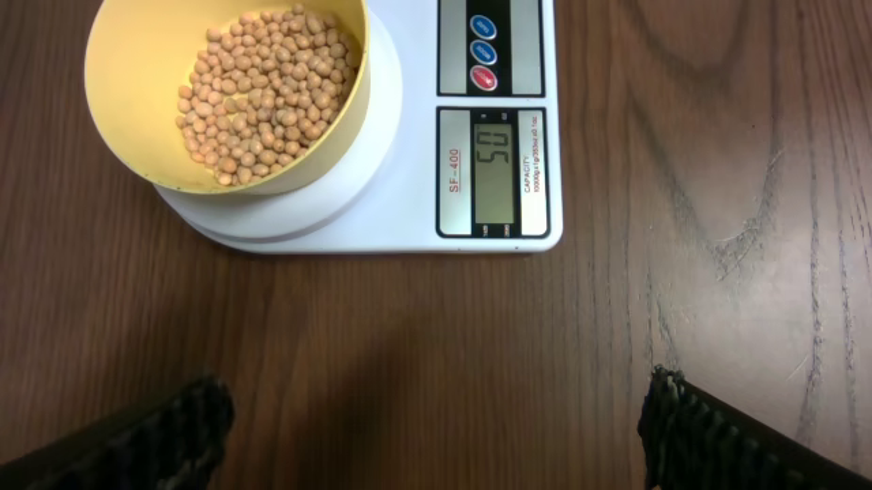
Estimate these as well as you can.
<question>How far must I push the gripper forward so the fingertips line up with the scale at column 409, row 177? [cm]</question>
<answer>13.9 centimetres</answer>
<question>Determine how far the end effector tips are from the bowl at column 130, row 95. [cm]</question>
<answer>19.1 centimetres</answer>
<question>I'm trying to aim at the scale at column 409, row 177 — tell me the sideways and up/down shift. [cm]</question>
<answer>1.4 centimetres to the left, 0.7 centimetres up</answer>
